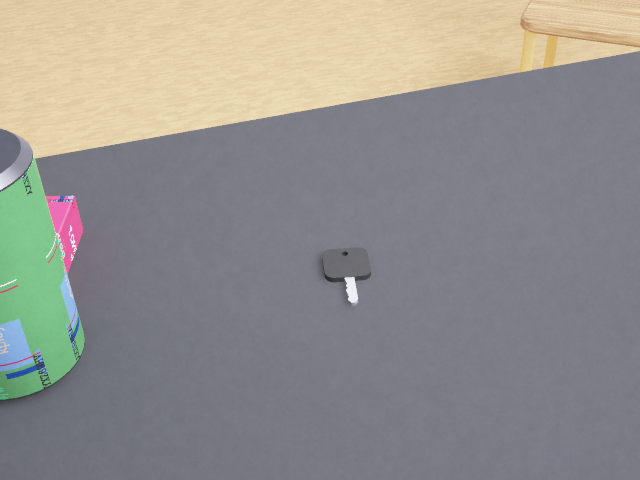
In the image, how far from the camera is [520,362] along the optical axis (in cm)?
41.1

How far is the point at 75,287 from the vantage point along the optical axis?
0.469m

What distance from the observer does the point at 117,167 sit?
0.574m

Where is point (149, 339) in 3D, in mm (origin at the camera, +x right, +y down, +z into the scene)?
(-91, 53, 432)

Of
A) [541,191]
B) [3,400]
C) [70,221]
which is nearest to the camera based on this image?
[3,400]

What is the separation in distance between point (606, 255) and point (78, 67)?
2577mm

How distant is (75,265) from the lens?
48.5 centimetres

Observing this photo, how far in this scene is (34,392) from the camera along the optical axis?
0.397 m

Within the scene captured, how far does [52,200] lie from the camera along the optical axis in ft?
1.614

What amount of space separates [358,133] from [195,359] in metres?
0.250

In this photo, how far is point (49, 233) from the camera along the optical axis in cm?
37.5

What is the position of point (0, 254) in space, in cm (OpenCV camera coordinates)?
(-13.8, 0.6, 34.9)

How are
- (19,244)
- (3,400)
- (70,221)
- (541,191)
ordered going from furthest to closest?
(541,191)
(70,221)
(3,400)
(19,244)

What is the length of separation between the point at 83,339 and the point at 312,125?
0.868 ft

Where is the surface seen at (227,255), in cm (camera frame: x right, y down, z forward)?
(-5.6, 0.9, 48.9)

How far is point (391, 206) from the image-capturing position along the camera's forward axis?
52.5 centimetres

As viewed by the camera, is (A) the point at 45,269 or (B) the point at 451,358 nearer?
(A) the point at 45,269

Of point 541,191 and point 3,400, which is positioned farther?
point 541,191

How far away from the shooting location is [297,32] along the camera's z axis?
296.6 cm

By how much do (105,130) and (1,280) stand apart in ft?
7.044

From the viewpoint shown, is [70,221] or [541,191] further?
[541,191]
